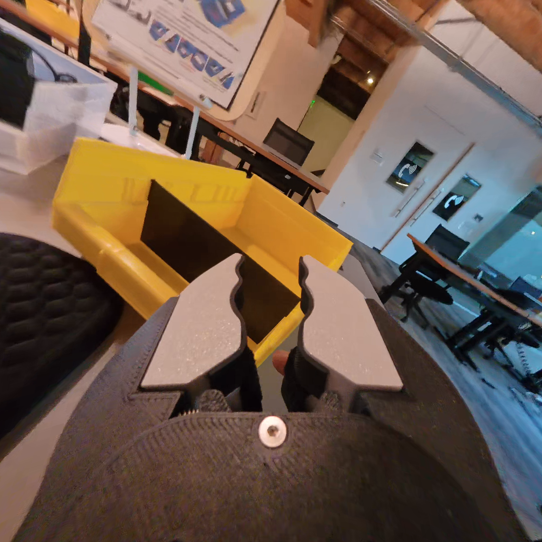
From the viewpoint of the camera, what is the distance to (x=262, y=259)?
40.2 cm

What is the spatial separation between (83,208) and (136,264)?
0.08 m

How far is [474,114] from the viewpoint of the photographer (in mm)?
3739

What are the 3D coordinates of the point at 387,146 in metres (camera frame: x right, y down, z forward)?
(2.065, -2.199, 4.105)

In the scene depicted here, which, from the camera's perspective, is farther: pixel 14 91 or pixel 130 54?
pixel 130 54

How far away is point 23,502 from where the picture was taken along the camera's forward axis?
0.335 ft

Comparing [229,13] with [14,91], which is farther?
[229,13]

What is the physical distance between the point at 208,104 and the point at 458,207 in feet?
18.07

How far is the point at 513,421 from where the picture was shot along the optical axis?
1.97m

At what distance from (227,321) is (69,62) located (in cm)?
59.0

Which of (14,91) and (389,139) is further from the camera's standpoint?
(389,139)

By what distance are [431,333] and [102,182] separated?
128.80 inches

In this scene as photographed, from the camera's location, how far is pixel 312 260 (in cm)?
12.0

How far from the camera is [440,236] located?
8.457 feet

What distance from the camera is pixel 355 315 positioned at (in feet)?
0.28

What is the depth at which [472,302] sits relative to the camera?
4.55 metres

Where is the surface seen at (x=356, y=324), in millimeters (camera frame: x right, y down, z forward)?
(30, 19, 82)
